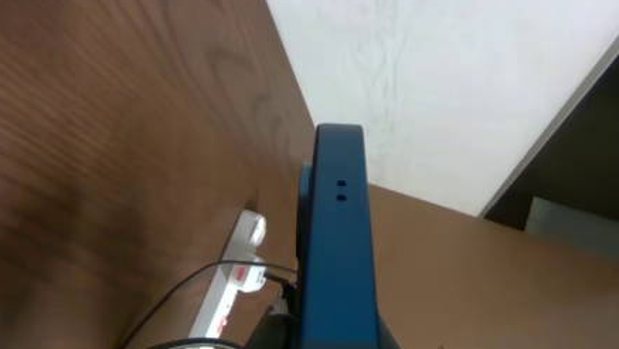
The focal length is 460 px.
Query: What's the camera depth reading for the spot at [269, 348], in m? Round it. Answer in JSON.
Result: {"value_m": 0.07}
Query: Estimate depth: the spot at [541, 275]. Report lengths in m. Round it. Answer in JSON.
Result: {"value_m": 0.94}
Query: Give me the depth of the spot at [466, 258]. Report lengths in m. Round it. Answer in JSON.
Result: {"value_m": 0.99}
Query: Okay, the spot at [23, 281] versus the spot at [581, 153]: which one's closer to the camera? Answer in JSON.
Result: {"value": "spot at [23, 281]"}
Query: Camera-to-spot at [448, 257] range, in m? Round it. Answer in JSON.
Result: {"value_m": 1.00}
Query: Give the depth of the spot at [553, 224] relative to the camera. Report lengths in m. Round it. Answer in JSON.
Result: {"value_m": 0.99}
